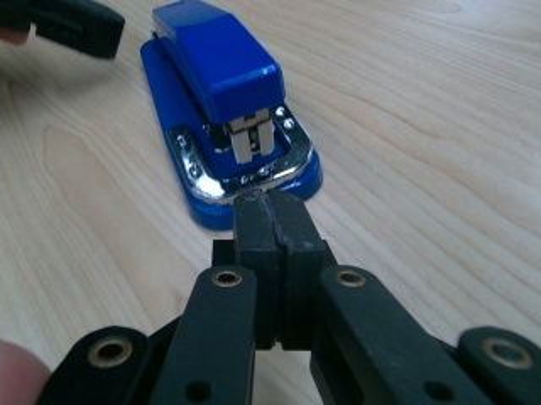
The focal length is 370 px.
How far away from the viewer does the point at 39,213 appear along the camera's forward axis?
0.511 ft

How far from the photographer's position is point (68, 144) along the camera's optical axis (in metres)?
0.180

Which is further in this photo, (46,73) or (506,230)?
(46,73)

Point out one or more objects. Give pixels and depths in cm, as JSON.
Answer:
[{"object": "stapler", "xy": [230, 108], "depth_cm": 12.2}]

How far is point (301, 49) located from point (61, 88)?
5.61 inches

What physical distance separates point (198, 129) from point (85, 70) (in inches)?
4.44

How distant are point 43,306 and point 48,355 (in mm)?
19

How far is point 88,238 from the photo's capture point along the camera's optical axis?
147 mm

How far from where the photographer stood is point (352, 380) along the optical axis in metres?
0.067

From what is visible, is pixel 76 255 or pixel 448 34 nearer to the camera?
pixel 76 255

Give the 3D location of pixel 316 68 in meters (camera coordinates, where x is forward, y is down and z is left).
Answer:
(0.200, -0.072, -0.024)

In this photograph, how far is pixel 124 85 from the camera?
20.4 centimetres

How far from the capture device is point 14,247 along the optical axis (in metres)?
0.146

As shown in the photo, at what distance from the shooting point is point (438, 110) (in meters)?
0.176

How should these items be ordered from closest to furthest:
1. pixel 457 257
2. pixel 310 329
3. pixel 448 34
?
pixel 310 329
pixel 457 257
pixel 448 34

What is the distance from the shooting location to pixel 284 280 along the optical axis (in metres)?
0.078

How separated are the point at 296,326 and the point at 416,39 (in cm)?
18.7

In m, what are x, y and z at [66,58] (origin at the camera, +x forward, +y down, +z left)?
(0.224, -0.093, 0.131)
